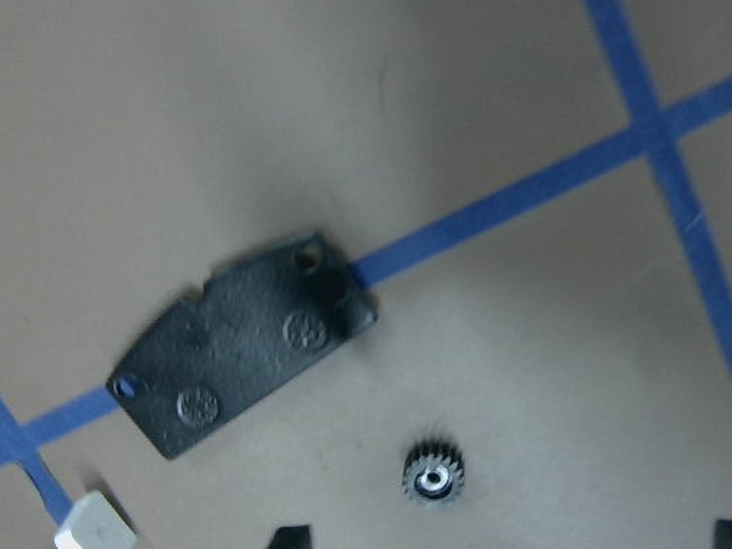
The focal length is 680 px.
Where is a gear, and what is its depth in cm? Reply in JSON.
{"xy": [433, 470], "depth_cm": 24.8}
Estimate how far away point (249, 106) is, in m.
0.219
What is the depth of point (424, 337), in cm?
23.8
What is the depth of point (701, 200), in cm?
22.5
